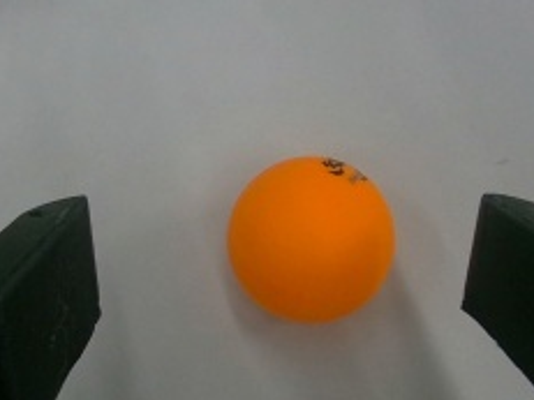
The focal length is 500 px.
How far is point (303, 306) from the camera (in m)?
0.11
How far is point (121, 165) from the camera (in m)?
0.15
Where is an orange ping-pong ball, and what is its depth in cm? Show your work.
Pixel: (310, 239)
Opposite edges: (227, 240), (394, 240)
Apparent size = 394 - 227 = 167 px
True size: about 3.8 cm
Depth = focal length * true size / apparent size = 500 * 3.8 / 167 = 11.4 cm
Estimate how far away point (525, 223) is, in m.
0.09
